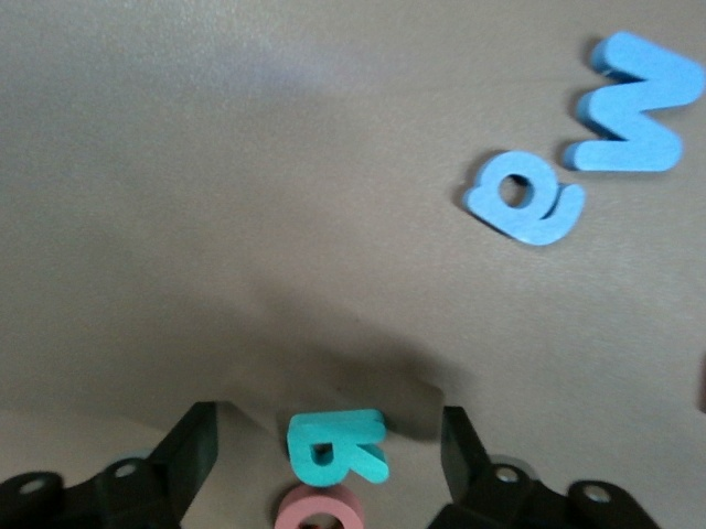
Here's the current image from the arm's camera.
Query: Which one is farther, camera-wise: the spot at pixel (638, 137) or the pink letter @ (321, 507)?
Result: The pink letter @ (321, 507)
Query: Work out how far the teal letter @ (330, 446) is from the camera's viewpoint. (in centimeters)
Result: 15.1 cm
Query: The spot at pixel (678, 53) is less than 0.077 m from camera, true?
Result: No
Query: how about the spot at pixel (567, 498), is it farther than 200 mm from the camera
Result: No
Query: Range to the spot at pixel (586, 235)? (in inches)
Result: 5.5 in
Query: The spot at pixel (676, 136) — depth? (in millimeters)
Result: 126 mm
